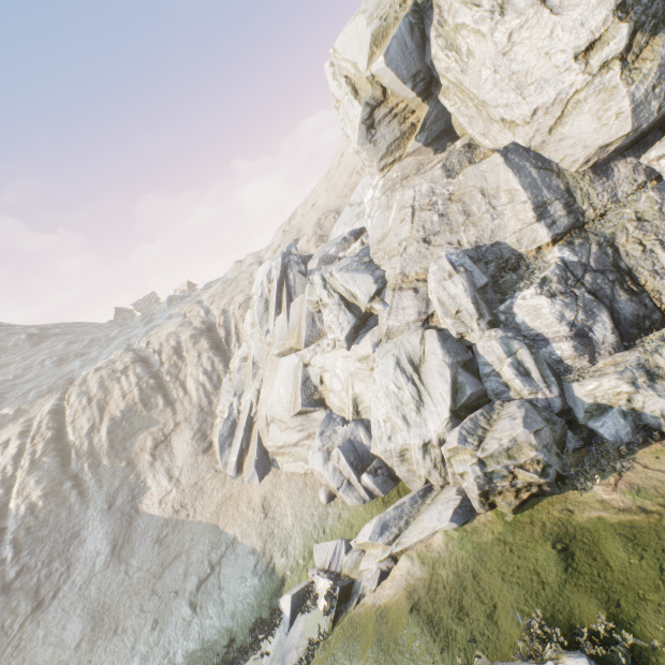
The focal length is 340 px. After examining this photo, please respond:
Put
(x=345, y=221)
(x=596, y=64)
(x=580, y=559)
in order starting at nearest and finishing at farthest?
(x=580, y=559)
(x=596, y=64)
(x=345, y=221)

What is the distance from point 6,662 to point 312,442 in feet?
60.3

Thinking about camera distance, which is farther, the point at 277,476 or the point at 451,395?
the point at 277,476

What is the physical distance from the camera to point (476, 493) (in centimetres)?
1135

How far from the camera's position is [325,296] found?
20.9m

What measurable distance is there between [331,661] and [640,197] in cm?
1925

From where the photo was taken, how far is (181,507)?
2226 cm

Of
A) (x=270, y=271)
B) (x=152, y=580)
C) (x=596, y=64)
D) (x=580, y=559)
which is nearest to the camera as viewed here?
(x=580, y=559)

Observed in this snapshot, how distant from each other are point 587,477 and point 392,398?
7.32 metres

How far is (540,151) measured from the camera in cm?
1519

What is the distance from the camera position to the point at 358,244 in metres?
22.7

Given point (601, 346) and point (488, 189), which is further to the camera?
point (488, 189)

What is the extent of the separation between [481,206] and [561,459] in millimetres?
11491

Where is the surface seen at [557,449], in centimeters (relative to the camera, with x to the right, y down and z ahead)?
(714, 372, 1088)

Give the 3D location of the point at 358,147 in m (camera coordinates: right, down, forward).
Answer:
(1.68, -11.80, 21.73)

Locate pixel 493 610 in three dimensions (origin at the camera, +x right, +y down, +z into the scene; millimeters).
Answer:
(4058, 6988, 8658)

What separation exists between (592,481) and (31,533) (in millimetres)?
32231

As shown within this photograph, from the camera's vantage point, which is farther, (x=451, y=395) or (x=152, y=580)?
(x=152, y=580)

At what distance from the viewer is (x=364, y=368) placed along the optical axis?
61.8ft

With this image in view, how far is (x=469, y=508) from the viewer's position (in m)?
12.0

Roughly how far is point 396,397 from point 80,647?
19.7 metres

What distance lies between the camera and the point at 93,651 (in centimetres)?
1659

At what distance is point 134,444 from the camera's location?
28.7 meters
